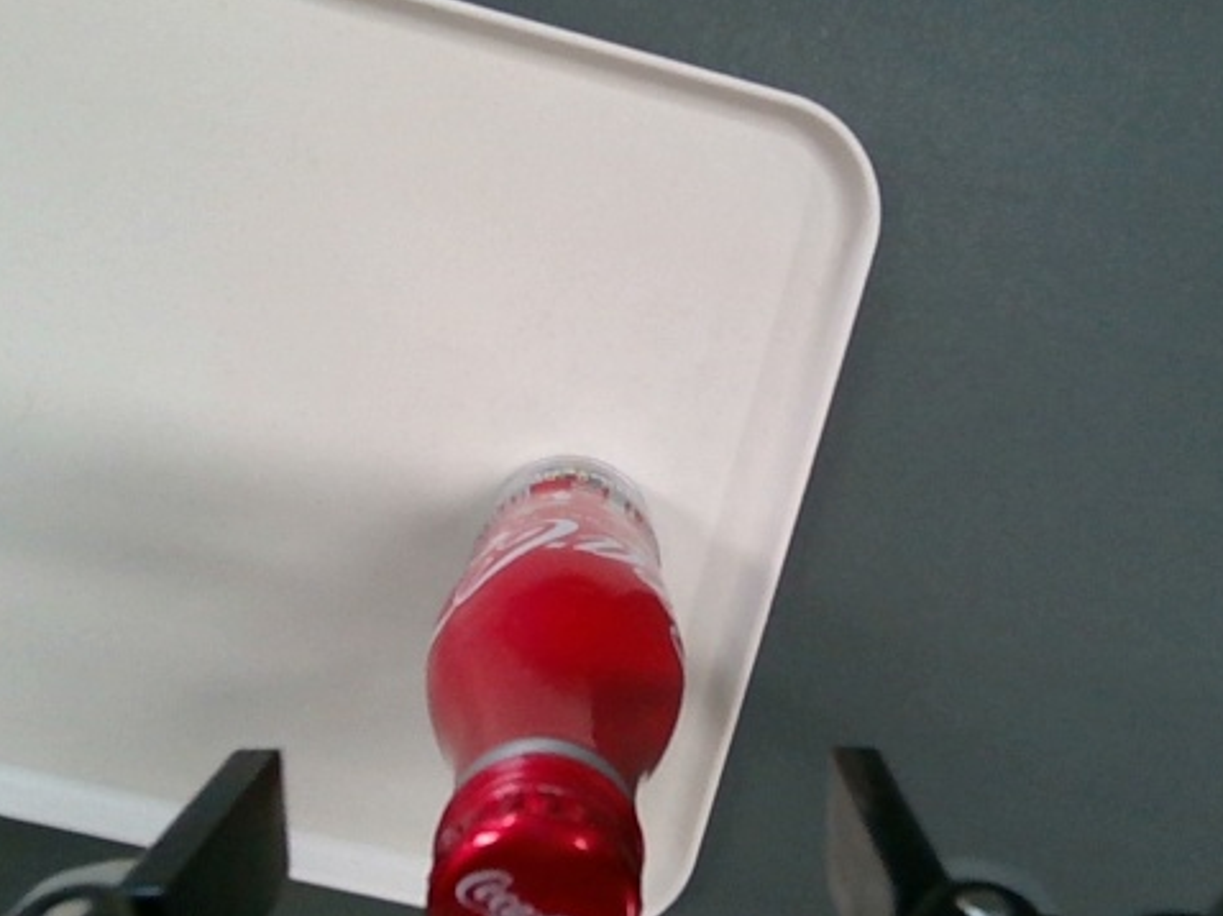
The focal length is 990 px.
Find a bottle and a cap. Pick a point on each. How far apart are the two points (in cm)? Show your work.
Bottle: pixel (553, 669), depth ~ 17.3 cm
Cap: pixel (536, 873), depth ~ 13.4 cm
Gap in the image plane ~ 1.9 cm
Depth gap = 17.3 - 13.4 = 3.9 cm
Total distance = sqrt(gap in the image plane**2 + depth gap**2) = sqrt(1.9**2 + 3.9**2) = 4.3 cm
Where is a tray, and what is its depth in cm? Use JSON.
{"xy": [205, 254], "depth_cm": 28.2}
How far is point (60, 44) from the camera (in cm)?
27.2
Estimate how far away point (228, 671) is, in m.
0.301
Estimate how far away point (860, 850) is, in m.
0.114
